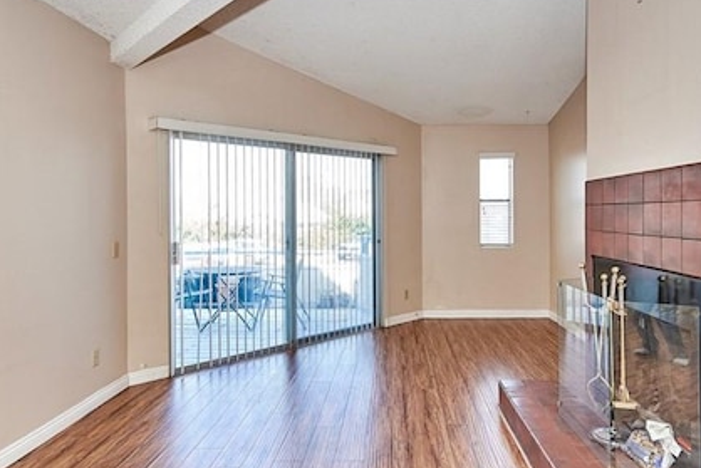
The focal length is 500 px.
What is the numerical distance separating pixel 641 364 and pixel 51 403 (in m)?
3.18

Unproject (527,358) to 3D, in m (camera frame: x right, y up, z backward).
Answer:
(1.56, -1.09, -4.41)

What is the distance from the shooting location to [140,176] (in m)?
3.85

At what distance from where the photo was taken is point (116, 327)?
144 inches

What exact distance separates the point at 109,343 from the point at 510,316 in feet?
14.9

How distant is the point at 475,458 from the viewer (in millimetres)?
2591

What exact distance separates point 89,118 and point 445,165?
4159 millimetres

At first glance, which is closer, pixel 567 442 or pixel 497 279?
pixel 567 442

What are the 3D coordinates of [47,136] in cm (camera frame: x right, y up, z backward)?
(-176, 57, -296)

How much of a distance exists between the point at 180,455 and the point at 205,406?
0.68 m

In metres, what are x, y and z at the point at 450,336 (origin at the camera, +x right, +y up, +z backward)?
(1.06, -1.08, -5.33)

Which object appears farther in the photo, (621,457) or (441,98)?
(441,98)

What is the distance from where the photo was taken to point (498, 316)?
20.5ft

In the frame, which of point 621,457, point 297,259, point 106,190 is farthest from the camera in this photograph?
point 297,259

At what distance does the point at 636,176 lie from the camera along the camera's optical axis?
235 cm

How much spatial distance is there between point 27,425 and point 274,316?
87.0 inches

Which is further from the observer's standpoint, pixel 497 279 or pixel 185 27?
pixel 497 279

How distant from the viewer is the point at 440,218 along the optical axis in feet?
20.7

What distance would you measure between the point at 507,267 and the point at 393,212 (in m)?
1.68

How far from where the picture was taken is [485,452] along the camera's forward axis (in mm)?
2664

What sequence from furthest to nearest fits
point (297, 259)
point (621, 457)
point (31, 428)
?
point (297, 259) > point (31, 428) > point (621, 457)

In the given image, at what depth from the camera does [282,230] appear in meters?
4.68

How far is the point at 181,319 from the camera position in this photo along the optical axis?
4.12m
